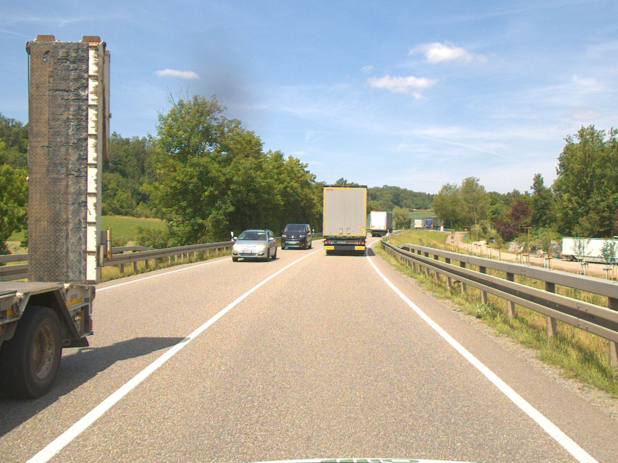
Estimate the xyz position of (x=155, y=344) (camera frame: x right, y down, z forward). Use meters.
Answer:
(-2.02, 1.42, 8.31)

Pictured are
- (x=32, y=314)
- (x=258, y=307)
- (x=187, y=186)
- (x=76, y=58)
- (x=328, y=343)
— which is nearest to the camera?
(x=32, y=314)

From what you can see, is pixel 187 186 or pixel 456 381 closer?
pixel 456 381

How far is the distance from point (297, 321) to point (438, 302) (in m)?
4.30

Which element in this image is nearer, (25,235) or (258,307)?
(258,307)

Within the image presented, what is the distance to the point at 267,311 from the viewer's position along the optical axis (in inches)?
463

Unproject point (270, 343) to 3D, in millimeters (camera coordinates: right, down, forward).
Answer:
(-518, 1454, 8555)

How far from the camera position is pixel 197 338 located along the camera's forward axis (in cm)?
895

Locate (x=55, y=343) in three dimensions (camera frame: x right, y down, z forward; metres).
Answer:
(-2.45, 1.03, 6.15)

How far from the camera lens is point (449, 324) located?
10.4 m

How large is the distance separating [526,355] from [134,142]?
18.4 feet

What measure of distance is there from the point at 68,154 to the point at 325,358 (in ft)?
12.8

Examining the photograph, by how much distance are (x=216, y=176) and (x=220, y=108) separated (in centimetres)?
667

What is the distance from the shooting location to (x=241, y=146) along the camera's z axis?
53.8m

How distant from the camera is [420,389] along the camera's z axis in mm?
6073

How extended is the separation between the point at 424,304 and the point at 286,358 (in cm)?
623

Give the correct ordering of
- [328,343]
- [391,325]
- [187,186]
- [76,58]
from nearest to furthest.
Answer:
[76,58]
[328,343]
[391,325]
[187,186]

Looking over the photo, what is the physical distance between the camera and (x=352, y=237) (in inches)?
1398

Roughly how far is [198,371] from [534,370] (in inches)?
147

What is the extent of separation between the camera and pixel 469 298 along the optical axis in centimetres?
1341

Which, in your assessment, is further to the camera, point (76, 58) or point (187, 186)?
point (187, 186)

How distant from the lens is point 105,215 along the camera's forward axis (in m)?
7.62

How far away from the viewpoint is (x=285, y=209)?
72.6 metres
